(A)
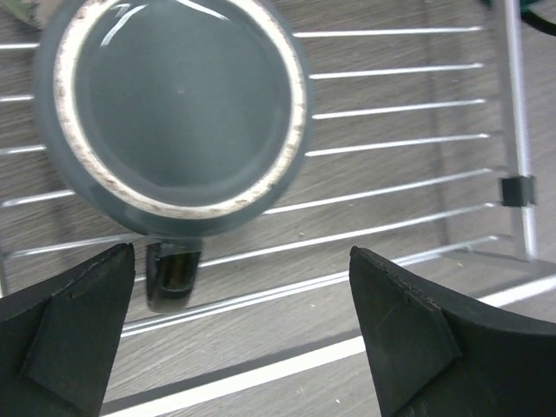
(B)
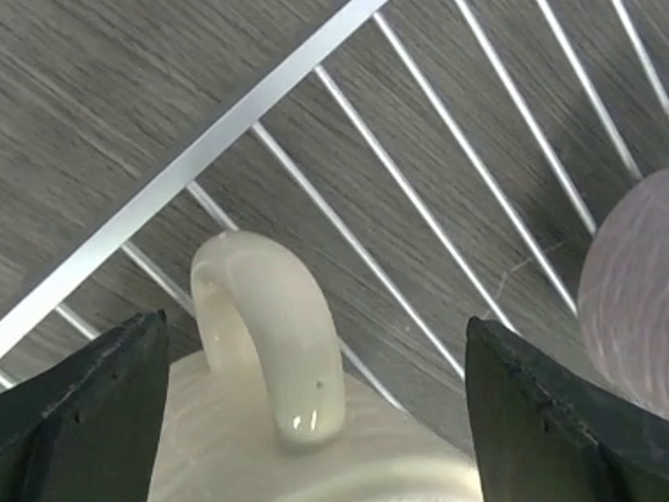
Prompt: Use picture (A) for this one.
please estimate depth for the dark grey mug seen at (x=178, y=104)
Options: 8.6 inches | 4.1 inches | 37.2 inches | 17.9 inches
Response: 4.1 inches

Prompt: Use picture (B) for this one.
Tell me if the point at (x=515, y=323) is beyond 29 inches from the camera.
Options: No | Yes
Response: No

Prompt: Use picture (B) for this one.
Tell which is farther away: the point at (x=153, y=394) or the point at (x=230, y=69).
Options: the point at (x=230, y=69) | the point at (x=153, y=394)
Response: the point at (x=230, y=69)

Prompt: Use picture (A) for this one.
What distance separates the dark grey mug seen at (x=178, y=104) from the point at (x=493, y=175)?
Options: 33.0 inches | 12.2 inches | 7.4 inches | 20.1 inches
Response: 12.2 inches

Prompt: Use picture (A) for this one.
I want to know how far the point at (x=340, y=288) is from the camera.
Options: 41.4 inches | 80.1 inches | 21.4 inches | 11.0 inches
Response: 11.0 inches

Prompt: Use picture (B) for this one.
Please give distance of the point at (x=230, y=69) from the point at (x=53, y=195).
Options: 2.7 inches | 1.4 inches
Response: 2.7 inches

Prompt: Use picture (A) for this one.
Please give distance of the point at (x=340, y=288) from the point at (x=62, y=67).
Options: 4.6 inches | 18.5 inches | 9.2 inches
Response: 9.2 inches

